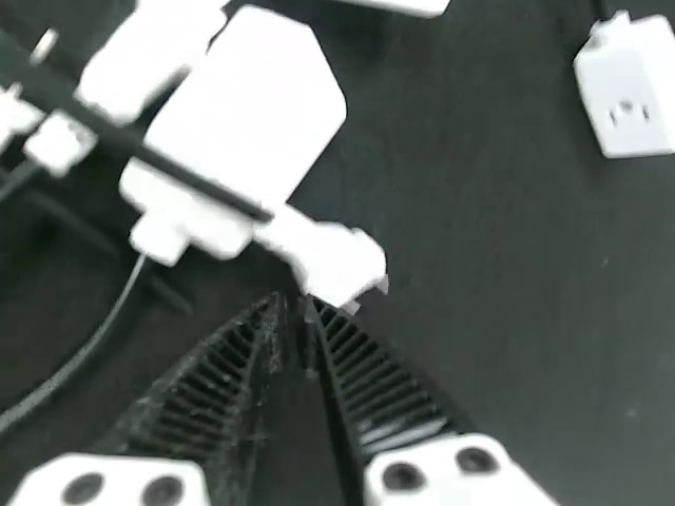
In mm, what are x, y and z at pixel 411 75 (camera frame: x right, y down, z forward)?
(25, -53, 150)

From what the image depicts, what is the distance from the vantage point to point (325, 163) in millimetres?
140

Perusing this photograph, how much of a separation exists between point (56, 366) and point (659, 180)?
26.7cm

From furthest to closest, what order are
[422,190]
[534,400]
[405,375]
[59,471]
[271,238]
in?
1. [534,400]
2. [422,190]
3. [271,238]
4. [405,375]
5. [59,471]

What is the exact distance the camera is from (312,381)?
15.0cm

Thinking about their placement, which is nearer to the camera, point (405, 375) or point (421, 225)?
point (405, 375)

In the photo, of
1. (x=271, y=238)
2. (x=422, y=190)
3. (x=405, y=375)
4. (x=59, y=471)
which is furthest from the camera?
(x=422, y=190)

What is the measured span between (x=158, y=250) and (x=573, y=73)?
0.171 metres

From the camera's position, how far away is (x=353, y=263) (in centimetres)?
13.5

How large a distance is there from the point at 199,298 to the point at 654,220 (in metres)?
0.230

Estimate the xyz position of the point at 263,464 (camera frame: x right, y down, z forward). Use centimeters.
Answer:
(-2.1, 6.7, 14.7)

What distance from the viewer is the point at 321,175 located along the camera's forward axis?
0.459ft

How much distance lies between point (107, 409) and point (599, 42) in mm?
199

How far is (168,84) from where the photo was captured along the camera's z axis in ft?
0.352

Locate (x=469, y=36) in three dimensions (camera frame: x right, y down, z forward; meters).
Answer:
(0.046, -0.070, 0.160)

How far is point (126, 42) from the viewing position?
9.9cm

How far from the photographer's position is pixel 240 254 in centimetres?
13.1

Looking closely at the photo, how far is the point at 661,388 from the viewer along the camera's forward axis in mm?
279

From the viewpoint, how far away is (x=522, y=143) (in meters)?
0.182

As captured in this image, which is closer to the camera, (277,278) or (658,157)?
(277,278)

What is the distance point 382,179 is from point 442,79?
1.55 inches

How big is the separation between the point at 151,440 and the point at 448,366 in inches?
4.95

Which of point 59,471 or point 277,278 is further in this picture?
point 277,278
